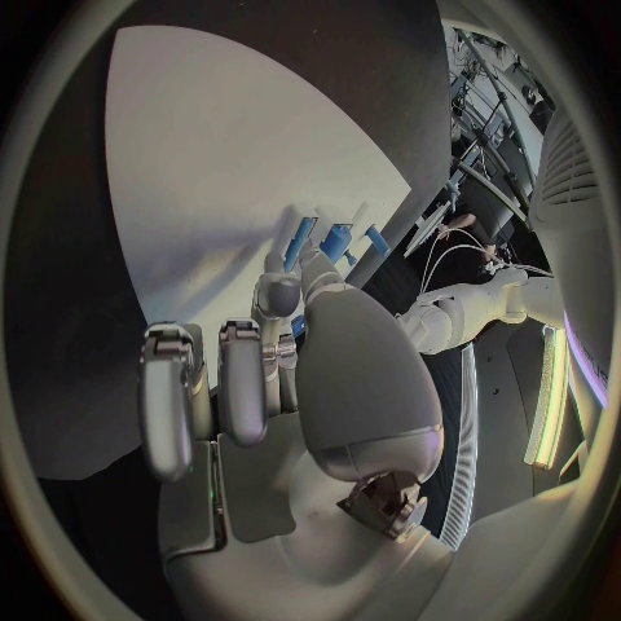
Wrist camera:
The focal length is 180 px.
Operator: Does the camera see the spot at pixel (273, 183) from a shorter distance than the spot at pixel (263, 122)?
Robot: No
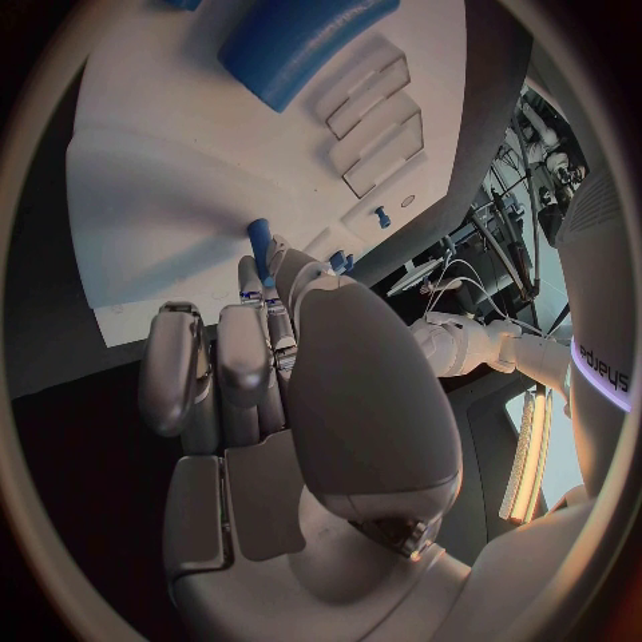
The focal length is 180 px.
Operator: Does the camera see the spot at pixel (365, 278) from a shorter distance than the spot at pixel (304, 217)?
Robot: No
